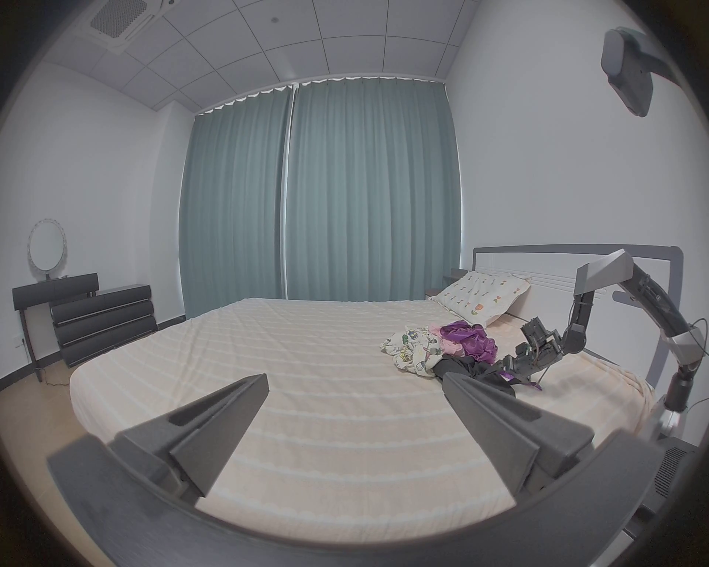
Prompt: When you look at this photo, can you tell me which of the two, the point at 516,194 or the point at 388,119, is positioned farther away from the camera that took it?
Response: The point at 388,119.

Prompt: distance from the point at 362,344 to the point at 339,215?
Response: About 1.38m.

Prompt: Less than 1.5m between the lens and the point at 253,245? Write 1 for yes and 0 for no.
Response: 0

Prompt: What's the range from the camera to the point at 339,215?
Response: About 1.80m.

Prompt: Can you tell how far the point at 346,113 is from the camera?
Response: About 1.64m.

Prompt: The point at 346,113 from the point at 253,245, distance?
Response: About 1.75m.

